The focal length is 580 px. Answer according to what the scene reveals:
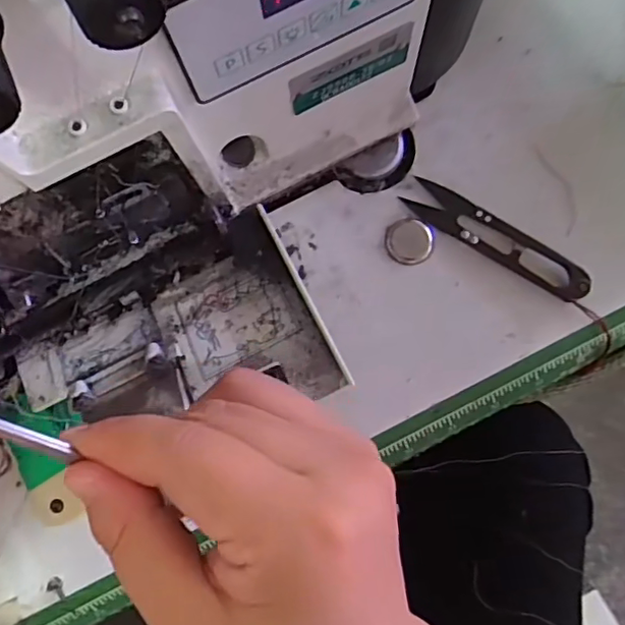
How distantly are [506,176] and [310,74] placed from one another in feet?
0.409

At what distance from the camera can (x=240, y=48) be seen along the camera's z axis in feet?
0.632

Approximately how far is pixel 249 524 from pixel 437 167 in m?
0.223

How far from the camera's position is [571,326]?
0.290 metres

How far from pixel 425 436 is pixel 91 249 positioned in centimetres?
18.8

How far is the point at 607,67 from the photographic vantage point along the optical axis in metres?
0.306

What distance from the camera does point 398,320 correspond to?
0.973 ft

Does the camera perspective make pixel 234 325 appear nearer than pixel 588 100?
Yes

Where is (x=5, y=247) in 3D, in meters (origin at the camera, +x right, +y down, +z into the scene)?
(-0.127, -0.027, 0.239)

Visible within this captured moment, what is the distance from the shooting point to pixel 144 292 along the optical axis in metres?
0.280

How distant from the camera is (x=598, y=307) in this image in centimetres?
28.9

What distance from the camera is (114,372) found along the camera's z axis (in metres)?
0.272

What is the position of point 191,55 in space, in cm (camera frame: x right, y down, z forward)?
(-3.9, -8.2, 18.5)

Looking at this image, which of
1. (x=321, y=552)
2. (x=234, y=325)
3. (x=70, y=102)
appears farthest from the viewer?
(x=234, y=325)

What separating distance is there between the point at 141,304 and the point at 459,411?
0.555 ft

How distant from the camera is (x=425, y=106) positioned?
1.009ft

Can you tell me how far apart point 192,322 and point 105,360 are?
0.046 metres

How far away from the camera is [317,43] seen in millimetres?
210

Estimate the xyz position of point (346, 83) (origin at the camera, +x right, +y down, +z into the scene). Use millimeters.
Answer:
(15, -100, 253)

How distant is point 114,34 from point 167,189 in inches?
5.63

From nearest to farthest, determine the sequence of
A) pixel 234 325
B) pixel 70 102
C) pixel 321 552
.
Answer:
1. pixel 321 552
2. pixel 70 102
3. pixel 234 325

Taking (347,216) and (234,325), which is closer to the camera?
(234,325)
